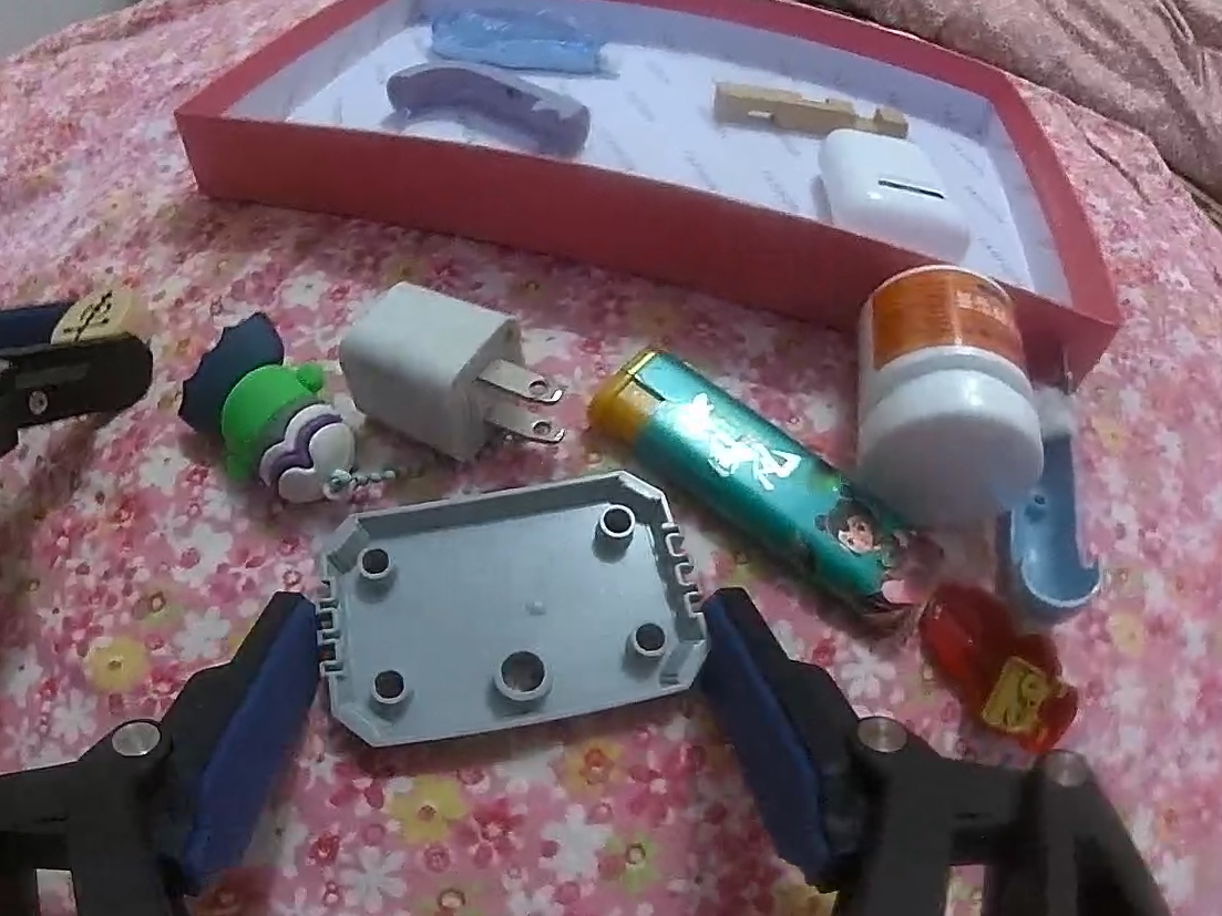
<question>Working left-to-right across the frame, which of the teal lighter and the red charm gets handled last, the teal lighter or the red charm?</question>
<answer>The red charm</answer>
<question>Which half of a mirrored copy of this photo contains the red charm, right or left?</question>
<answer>Left</answer>
